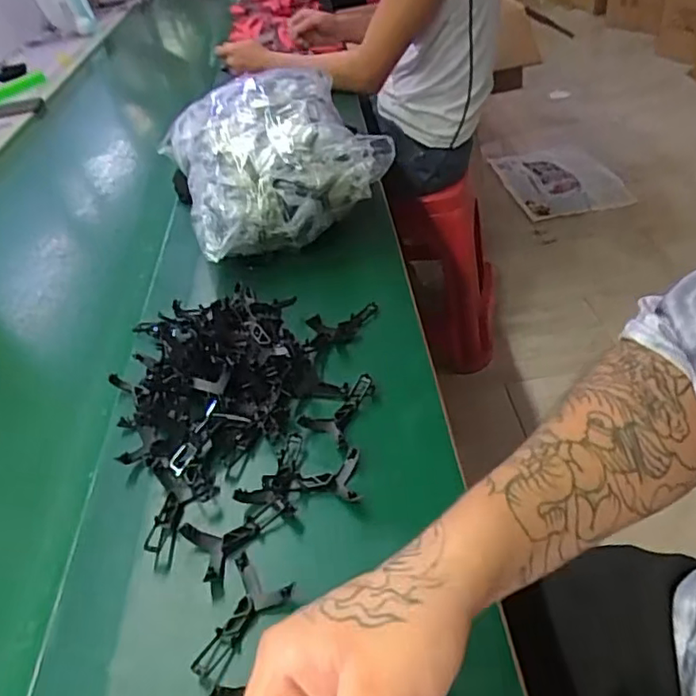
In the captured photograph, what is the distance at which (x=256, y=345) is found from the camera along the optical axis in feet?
1.866

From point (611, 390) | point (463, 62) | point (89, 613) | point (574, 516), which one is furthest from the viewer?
point (463, 62)

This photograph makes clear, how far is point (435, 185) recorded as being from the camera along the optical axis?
4.218ft

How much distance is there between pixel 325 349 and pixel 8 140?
0.999m

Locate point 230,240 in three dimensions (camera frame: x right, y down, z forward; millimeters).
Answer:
(-128, -117, 672)

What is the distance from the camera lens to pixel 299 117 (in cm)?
67.0

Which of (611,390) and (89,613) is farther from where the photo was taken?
(89,613)

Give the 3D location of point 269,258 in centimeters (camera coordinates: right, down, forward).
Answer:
(-9.3, -10.6, 72.7)

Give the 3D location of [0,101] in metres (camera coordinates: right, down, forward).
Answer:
(-0.747, -0.529, 1.323)

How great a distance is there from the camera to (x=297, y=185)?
25.88 inches

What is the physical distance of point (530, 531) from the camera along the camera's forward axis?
1.017 feet

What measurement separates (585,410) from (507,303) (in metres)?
1.363

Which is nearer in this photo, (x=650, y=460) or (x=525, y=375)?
(x=650, y=460)

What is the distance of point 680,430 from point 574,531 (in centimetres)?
9.2

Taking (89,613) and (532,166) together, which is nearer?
(89,613)

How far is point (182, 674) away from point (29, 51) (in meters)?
1.865

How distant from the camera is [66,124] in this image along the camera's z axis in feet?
4.202

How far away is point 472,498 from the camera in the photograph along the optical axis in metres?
0.315

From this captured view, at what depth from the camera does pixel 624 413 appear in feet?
1.166

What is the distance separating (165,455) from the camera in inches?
19.95

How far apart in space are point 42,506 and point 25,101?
34.40 inches

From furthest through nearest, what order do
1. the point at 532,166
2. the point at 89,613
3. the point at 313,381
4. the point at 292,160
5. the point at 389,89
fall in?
1. the point at 532,166
2. the point at 389,89
3. the point at 292,160
4. the point at 313,381
5. the point at 89,613

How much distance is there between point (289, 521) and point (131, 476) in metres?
0.139
